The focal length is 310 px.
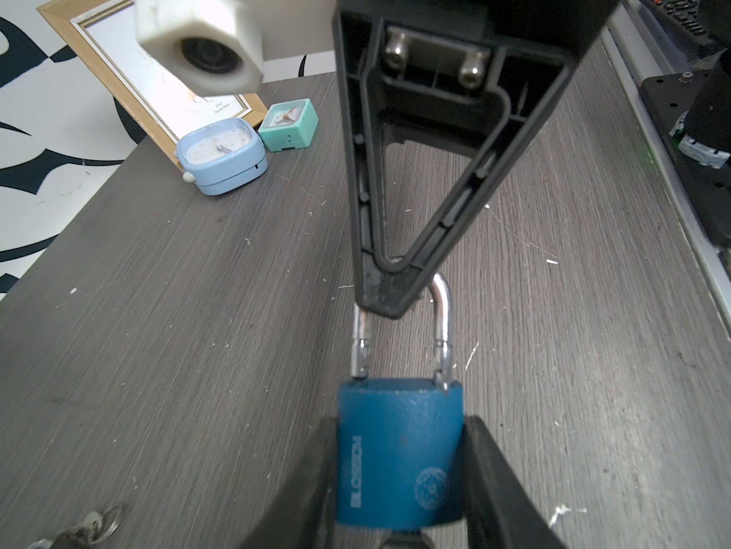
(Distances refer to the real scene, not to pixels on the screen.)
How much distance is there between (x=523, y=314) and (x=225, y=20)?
224mm

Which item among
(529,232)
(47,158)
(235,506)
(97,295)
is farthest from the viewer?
(47,158)

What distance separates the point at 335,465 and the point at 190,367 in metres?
0.239

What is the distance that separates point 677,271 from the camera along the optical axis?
19.8 centimetres

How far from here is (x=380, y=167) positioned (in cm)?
9.5

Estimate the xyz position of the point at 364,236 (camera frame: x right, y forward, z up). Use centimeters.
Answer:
(0.0, 9.4, 1.1)

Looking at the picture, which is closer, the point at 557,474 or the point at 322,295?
the point at 557,474

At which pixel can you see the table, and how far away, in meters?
(138, 333), 0.323 meters

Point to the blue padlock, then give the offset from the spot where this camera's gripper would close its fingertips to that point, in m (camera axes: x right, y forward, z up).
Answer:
(399, 456), offset (0.000, -0.009, 0.000)

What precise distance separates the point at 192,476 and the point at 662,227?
0.392m

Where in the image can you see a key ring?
(100,520)

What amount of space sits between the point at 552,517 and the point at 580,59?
20.2 centimetres

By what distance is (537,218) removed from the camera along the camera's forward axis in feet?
0.834

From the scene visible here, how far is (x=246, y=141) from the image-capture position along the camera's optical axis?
0.392 meters

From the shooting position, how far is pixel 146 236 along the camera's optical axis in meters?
0.405

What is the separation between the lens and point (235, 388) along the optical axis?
0.259 meters

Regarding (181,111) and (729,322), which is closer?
(729,322)

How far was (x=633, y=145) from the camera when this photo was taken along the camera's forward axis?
0.857 feet

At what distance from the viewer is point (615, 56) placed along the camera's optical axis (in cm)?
33.0

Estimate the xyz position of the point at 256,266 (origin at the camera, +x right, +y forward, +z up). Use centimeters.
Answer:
(-10.8, 32.2, 0.8)
